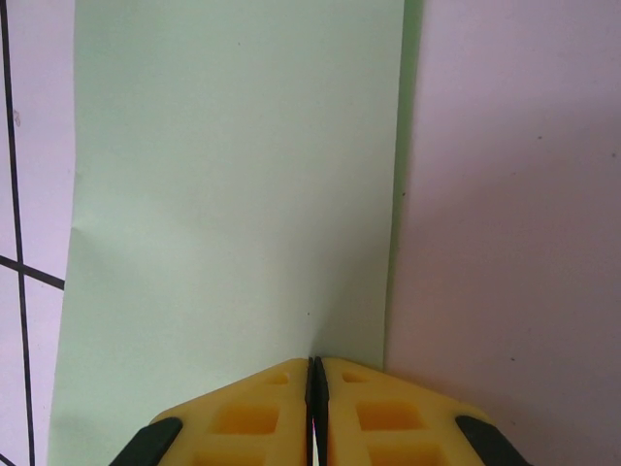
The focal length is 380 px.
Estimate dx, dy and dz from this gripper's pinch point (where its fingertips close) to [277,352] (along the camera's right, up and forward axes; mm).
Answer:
(-10, 5, 4)

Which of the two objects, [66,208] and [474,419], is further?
[66,208]

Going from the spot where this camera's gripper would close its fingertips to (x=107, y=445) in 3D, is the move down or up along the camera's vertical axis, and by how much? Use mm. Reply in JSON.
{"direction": "down", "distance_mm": 42}

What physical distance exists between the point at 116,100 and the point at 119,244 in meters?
0.04

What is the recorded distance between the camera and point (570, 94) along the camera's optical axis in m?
0.06

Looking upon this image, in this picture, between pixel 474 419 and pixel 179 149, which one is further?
pixel 179 149

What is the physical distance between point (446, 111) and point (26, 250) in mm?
153

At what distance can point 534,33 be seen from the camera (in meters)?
0.06

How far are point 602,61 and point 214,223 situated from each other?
85 mm

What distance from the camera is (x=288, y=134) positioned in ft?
0.28

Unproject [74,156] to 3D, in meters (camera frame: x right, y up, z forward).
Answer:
(-0.075, 0.026, 0.121)

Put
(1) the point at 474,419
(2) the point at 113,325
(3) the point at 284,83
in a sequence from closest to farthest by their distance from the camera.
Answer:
(1) the point at 474,419, (3) the point at 284,83, (2) the point at 113,325

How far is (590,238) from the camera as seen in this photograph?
0.06 m

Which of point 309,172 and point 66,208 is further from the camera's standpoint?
point 66,208

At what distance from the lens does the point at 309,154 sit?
8.5cm

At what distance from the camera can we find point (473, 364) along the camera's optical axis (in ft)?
0.25

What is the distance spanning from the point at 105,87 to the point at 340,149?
76 millimetres

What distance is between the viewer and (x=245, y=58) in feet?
0.29

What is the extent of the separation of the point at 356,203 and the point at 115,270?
3.28 inches

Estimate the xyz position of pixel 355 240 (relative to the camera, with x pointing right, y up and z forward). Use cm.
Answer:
(1.0, -0.1, 8.3)

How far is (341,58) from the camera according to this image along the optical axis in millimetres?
78

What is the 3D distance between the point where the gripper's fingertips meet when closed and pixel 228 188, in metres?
0.05

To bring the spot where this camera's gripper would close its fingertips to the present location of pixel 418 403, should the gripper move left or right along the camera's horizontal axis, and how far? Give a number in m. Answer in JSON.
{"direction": "right", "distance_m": 0.017}

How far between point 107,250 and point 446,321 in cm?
10.3

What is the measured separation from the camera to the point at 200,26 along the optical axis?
92mm

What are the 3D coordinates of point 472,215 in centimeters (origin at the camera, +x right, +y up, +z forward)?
(3.1, 0.4, 7.2)

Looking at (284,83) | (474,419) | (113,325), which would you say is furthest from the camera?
(113,325)
